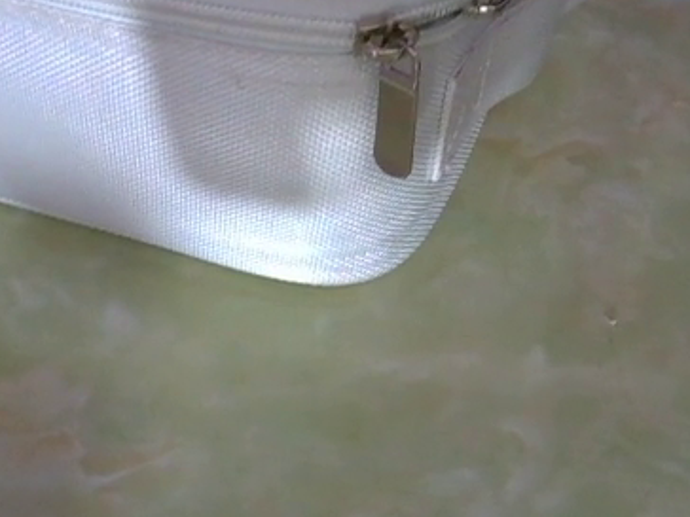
closer one (point (101, 53), point (234, 300)): point (101, 53)
distance between point (234, 300) and point (101, 53) (millimeters): 77
estimated depth of point (319, 71) (millimeters): 157
point (256, 294) camera range (millimeters): 214
point (594, 504) range from camera (millimeters): 174
range to point (163, 391) (millimeters): 193
point (645, 480) depth value (millimeters): 179
